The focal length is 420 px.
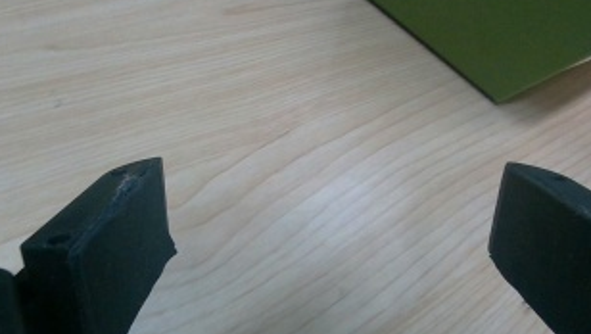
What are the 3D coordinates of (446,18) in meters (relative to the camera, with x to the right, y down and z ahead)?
(0.078, -0.077, 0.215)

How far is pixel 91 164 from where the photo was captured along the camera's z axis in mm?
161

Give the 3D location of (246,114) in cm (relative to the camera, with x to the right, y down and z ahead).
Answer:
(-2.2, -2.4, 18.7)

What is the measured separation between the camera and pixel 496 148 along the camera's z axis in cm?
19.4

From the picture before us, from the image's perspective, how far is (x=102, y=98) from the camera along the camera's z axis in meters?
0.18

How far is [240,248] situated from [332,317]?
3.9 cm

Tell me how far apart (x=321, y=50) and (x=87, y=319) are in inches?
7.26

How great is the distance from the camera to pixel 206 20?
22.6cm

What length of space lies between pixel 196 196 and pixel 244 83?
67mm

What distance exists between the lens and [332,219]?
6.26 inches

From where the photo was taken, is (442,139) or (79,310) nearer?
(79,310)

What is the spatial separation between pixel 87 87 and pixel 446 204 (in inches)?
6.43

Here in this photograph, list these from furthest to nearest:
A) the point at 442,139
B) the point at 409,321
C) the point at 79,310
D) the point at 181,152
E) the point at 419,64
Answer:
1. the point at 419,64
2. the point at 442,139
3. the point at 181,152
4. the point at 409,321
5. the point at 79,310

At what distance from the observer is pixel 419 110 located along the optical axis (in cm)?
20.3

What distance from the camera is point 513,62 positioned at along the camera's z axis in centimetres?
19.5

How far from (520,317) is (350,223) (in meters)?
0.07

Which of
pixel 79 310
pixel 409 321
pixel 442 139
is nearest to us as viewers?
pixel 79 310

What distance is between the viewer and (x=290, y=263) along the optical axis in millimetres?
146

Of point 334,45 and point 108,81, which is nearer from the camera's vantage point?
point 108,81

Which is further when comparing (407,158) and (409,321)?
(407,158)

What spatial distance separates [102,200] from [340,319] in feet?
0.29

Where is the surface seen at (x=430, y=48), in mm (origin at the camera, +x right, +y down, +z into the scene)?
(76, -66, 234)

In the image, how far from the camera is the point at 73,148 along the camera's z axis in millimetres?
164
